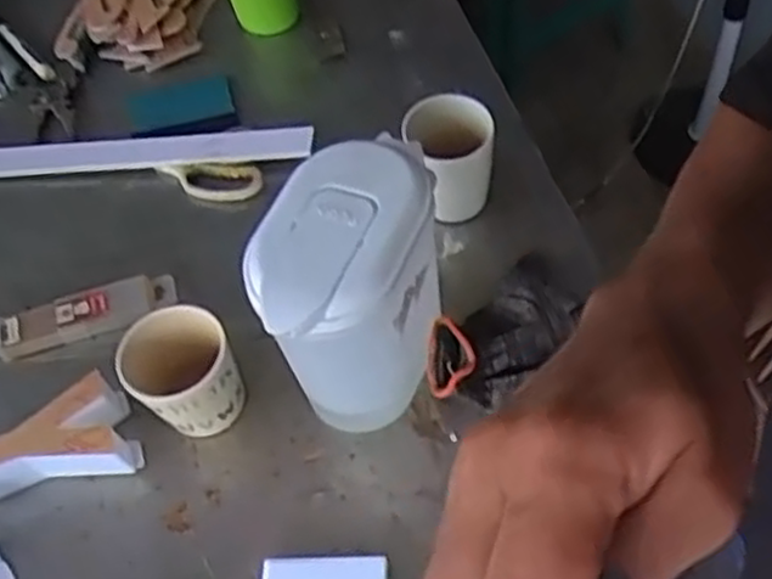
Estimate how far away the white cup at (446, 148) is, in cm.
74.1
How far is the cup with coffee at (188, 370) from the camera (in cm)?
63.7
